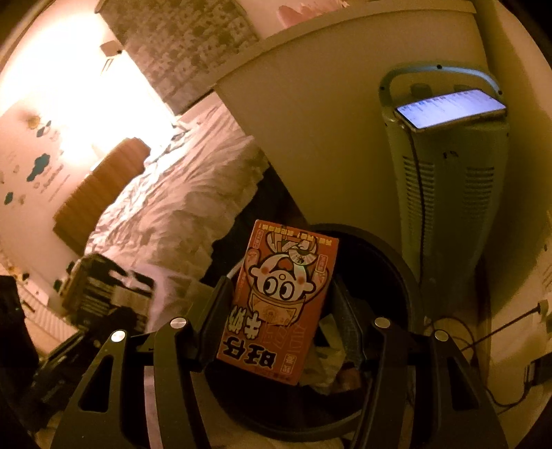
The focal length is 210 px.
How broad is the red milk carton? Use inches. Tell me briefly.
Looks like 1.9 inches.
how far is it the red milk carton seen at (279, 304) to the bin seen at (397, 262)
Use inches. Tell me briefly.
Approximately 6.4 inches.
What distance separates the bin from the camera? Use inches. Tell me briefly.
Roughly 8.1 inches.
